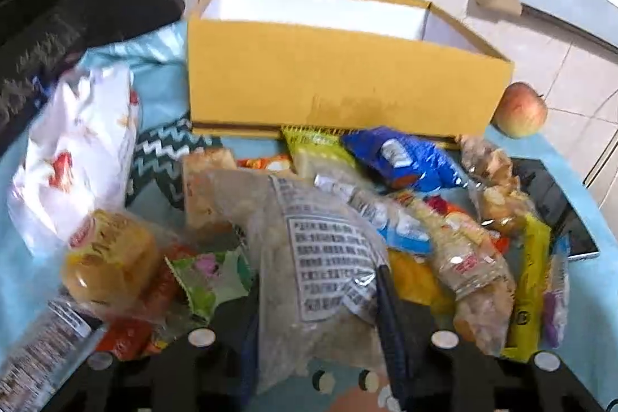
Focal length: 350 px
If a hook dragged the apple near (x=521, y=112) horizontally until it lined up with the picture's centre, would it move left or right?
Left.

Which side of the blue packet near (x=408, y=161), left or right in the camera view, faces away from the apple near (x=521, y=112)?
Left.

